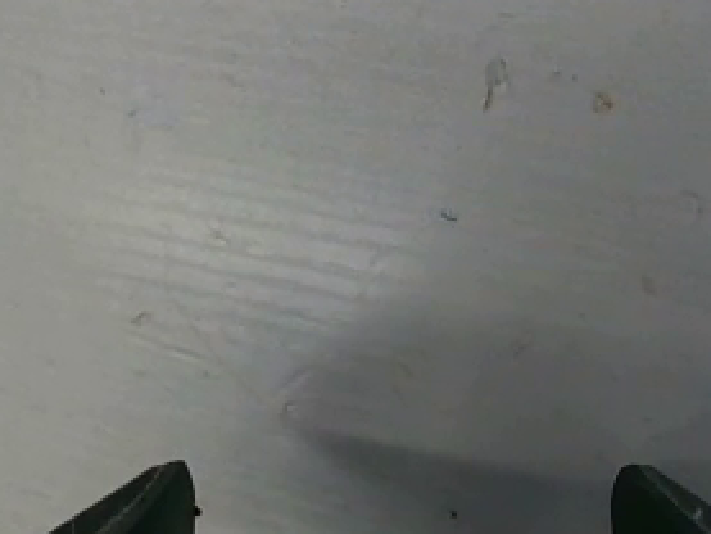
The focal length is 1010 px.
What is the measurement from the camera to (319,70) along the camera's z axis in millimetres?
152

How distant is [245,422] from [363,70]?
2.42 inches

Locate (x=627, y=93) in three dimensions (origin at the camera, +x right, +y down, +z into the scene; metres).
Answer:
(0.037, -0.023, 0.137)

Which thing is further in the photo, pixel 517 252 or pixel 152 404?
pixel 152 404

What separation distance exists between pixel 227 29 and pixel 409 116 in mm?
31

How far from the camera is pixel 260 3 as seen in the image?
15.3cm

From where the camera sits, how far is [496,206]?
147mm

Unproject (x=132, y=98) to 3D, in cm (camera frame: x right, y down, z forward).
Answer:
(-3.5, -2.6, 16.4)

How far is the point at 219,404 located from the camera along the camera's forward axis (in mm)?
171

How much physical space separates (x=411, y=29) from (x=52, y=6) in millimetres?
59

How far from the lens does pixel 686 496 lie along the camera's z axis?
12.4 centimetres

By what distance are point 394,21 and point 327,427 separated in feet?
0.211

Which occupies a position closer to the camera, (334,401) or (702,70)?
(702,70)

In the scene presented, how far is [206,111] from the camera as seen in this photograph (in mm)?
160

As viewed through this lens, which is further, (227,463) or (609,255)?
(227,463)

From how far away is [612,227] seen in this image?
0.464 ft

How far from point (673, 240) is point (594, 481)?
39 millimetres

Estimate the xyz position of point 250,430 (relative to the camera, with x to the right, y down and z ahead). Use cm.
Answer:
(-1.8, 2.8, 17.0)

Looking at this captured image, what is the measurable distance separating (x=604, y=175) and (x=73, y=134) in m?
0.086

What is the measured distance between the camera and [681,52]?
133 millimetres

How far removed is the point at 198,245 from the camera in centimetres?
16.6
